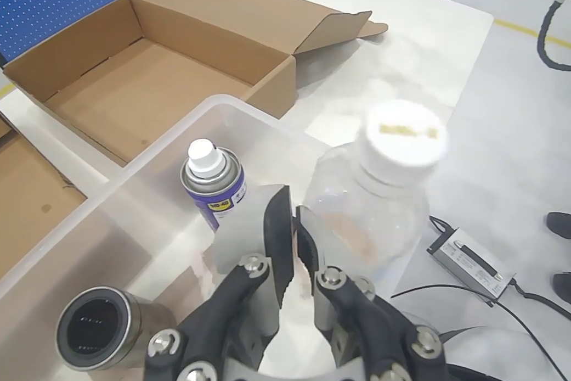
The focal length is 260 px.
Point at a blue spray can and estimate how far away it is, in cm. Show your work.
Position in the image: (214, 184)
Endpoints: (190, 195), (239, 162)
Size in the image = √((239 - 190)² + (195 - 162)²) = 59 px
True size ≈ 4.0 cm
Depth = focal length × true size / size in the image = 260 × 4.0 / 59 = 17.6 cm
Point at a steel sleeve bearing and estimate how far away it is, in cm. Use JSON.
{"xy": [101, 329], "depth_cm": 17.4}
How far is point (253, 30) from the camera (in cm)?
33.9
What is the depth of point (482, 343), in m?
0.59
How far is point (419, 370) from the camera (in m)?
0.07
